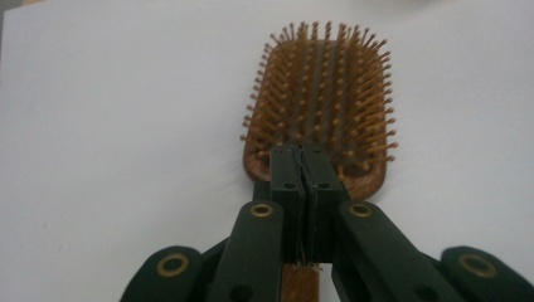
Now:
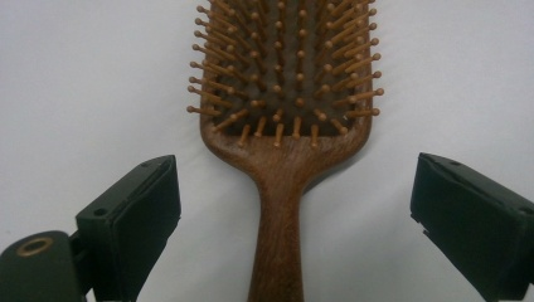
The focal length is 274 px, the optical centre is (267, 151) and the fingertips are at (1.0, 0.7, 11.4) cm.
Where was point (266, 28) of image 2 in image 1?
[312, 87]
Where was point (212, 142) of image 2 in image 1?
[252, 170]
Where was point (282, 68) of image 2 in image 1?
[321, 116]
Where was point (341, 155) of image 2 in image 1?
[361, 193]
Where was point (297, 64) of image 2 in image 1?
[333, 116]
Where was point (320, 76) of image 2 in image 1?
[348, 127]
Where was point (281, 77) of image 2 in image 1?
[319, 122]
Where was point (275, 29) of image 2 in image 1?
[319, 89]
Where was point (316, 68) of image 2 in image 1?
[346, 122]
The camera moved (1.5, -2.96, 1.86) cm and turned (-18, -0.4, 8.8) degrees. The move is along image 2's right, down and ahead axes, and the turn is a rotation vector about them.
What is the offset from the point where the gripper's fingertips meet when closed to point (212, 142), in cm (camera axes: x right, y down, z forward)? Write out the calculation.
Same point in image 1: (252, 170)
Lens distortion: small
Corrected for the turn = (252, 170) rotated by (18, 0.4, -8.8) degrees = (250, 85)
Parallax in y = 85 - 142 = -57 px
Pixels from centre = 85 - 151 = -66 px
Depth = (focal length * move down - pixels from centre * move ahead) / parallax = (274 * (-2.96) - (-66) * 1.86) / (-57) = (-811.04 - (-122.76)) / (-57) = -688.28 / (-57) = 12.1 cm
Right of the camera = (x - centre x) * depth / focal length = (212 - 267) * 12.1 / 274 = -2.4 cm
Down from the camera = (y - centre y) * depth / focal length = (142 - 151) * 12.1 / 274 = -0.4 cm
From the fingertips = (right, down, depth) - fingertips = (-2.4, -0.4, 12.1) - (1.0, 0.7, 11.4) = (-3.4, -1.1, 0.7) cm
Is that point where the fingertips would close? maybe
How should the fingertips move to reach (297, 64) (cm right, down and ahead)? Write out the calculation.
Same point in image 1: (333, 116)
Lens distortion: small
Corrected for the turn = (333, 116) rotated by (18, 0.4, -8.8) degrees = (328, 10)
Parallax in y = 10 - 64 = -54 px
Pixels from centre = 10 - 151 = -141 px
Depth = (focal length * move down - pixels from centre * move ahead) / parallax = (274 * (-2.96) - (-141) * 1.86) / (-54) = (-811.04 - (-262.26)) / (-54) = -548.78 / (-54) = 10.2 cm
Right of the camera = (x - centre x) * depth / focal length = (297 - 267) * 10.2 / 274 = 1.1 cm
Down from the camera = (y - centre y) * depth / focal length = (64 - 151) * 10.2 / 274 = -3.2 cm
From the fingertips = (right, down, depth) - fingertips = (1.1, -3.2, 10.2) - (1.0, 0.7, 11.4) = (0.1, -3.9, -1.2) cm
Is that point where the fingertips would close? no
